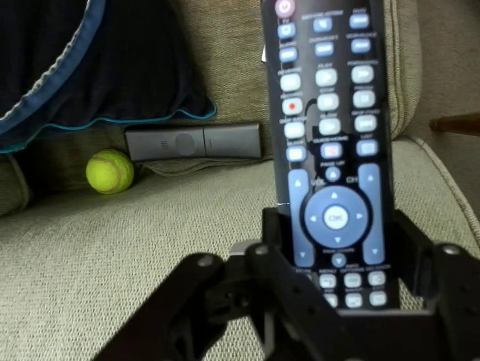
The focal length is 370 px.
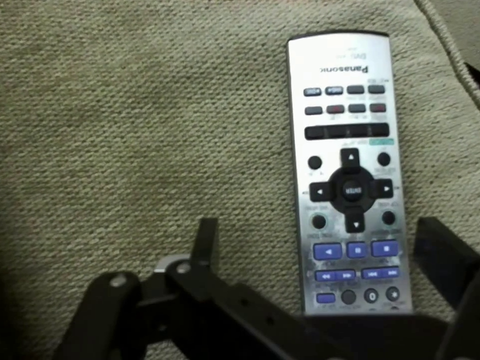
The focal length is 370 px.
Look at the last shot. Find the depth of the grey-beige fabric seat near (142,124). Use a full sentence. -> Measured from the camera, the grey-beige fabric seat near (142,124) is 7.6 in away.
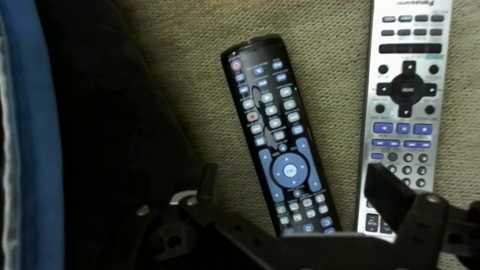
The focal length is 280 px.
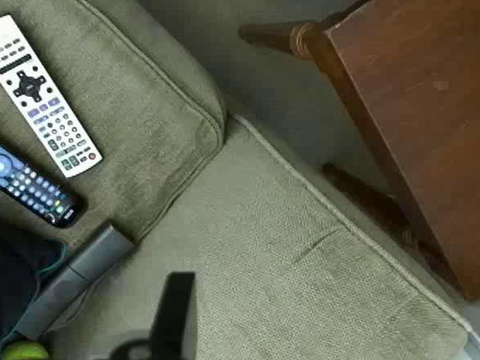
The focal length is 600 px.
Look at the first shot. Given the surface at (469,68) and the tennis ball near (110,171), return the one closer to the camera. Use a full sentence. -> Between the surface at (469,68) and the tennis ball near (110,171), the one that comes first in depth is the tennis ball near (110,171).
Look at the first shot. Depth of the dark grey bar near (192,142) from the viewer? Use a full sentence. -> The depth of the dark grey bar near (192,142) is 20.4 in.
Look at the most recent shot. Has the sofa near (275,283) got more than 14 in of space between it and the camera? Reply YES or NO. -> YES.
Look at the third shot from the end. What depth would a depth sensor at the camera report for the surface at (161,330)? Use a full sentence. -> The distance between the lens and the surface at (161,330) is 4.5 in.
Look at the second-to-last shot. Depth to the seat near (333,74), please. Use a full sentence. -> As far as I can tell, the seat near (333,74) is 8.5 in from the camera.
